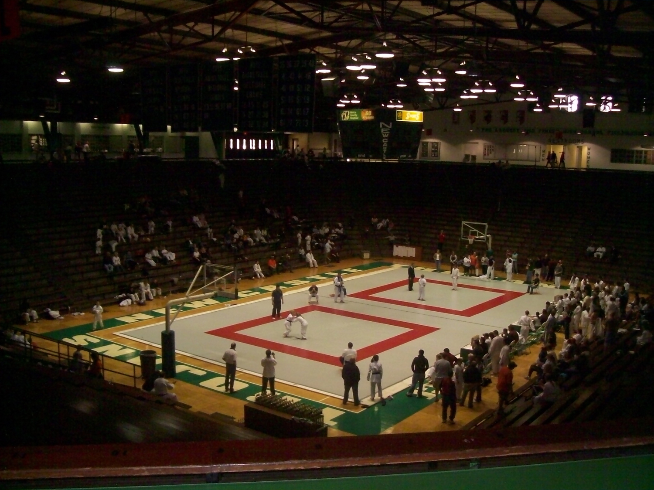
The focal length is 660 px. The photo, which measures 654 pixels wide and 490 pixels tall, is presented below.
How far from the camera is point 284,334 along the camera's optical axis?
68.6ft

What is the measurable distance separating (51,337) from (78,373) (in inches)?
264

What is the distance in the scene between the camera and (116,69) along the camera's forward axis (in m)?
20.3

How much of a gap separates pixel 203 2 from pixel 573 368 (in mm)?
15531

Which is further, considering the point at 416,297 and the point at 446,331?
the point at 416,297

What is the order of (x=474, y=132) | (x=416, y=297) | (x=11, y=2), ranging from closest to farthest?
(x=11, y=2), (x=416, y=297), (x=474, y=132)

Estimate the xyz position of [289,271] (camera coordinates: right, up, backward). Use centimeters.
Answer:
(-185, -129, -3231)

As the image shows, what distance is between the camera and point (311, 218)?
1469 inches

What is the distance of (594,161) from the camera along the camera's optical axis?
41844mm

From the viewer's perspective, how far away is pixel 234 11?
1970 centimetres

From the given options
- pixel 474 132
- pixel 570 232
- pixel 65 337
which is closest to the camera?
pixel 65 337

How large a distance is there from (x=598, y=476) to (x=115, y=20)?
23.1 meters

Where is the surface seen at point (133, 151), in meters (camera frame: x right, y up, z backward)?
(-11.42, 5.54, -38.88)

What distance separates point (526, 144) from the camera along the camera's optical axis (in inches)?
1753

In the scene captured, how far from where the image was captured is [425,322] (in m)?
23.0

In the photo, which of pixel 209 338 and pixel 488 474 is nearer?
pixel 488 474

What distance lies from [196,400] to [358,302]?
11497 millimetres

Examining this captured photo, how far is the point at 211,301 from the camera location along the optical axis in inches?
1013

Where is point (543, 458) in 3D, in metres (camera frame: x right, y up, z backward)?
(0.90, -0.89, -2.74)

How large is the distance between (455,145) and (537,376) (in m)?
34.8

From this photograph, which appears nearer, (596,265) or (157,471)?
(157,471)

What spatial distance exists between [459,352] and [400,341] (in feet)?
6.73

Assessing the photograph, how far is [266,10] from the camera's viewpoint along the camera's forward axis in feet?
74.4
